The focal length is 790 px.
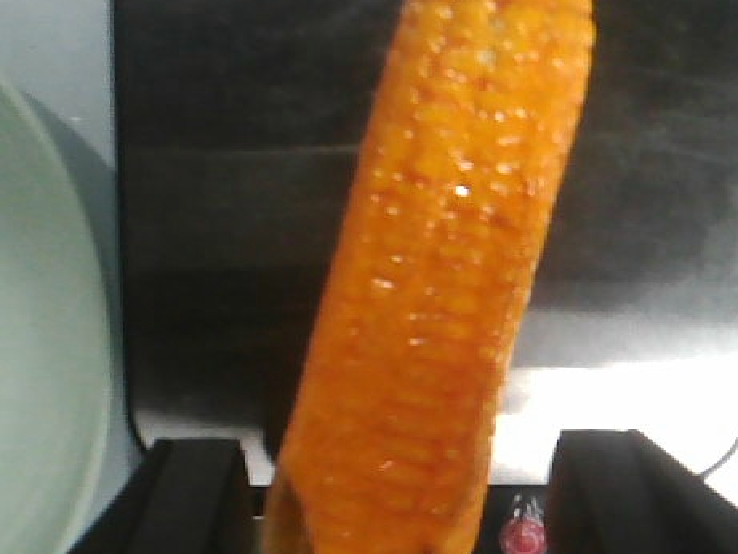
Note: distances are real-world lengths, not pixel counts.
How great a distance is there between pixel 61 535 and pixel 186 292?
0.075 m

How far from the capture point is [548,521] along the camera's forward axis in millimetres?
118

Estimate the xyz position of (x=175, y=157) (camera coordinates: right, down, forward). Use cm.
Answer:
(-4.2, -2.6, 17.3)

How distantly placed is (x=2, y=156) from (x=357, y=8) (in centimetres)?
10.0

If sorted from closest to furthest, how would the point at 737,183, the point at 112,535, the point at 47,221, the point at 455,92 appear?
the point at 112,535
the point at 455,92
the point at 737,183
the point at 47,221

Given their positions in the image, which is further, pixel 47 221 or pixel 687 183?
pixel 47 221

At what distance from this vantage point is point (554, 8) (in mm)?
129

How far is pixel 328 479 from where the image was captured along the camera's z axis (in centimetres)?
13.3

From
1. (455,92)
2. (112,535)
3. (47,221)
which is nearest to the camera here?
(112,535)

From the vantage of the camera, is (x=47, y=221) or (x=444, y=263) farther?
(x=47, y=221)

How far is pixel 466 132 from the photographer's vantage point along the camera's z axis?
0.416 feet

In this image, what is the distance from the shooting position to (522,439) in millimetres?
175

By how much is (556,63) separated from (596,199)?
0.151 ft

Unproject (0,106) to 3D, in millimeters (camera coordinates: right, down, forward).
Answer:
(-89, -41, 193)

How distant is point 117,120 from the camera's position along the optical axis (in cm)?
17.3

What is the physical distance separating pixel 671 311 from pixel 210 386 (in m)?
0.102

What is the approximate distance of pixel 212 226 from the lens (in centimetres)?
17.4

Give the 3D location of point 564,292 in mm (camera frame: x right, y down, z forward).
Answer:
(42, 3, 170)

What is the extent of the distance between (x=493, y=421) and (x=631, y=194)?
0.203ft

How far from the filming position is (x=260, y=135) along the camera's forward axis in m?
0.171

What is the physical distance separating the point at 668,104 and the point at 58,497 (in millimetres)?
174

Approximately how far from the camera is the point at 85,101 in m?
0.208

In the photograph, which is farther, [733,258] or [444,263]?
[733,258]
